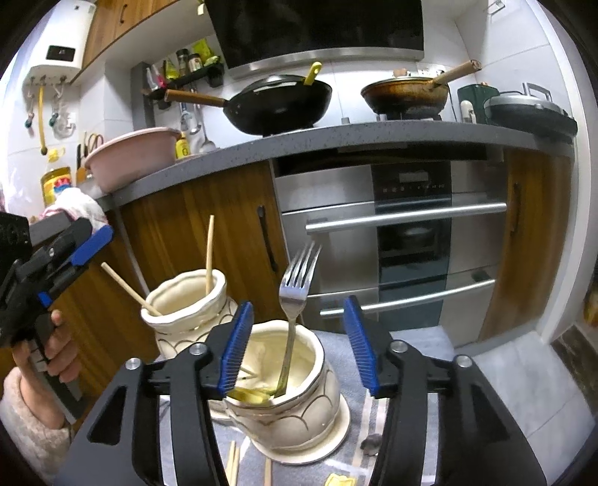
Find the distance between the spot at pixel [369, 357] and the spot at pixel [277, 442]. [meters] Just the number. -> 0.109
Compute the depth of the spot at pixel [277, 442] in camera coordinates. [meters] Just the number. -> 0.115
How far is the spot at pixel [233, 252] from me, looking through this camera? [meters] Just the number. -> 0.528
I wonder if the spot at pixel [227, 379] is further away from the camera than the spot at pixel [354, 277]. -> No
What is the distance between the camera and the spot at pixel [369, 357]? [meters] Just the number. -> 0.075
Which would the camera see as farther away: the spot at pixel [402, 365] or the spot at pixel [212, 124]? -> spot at pixel [212, 124]
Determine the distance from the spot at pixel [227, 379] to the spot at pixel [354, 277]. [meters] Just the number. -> 0.486
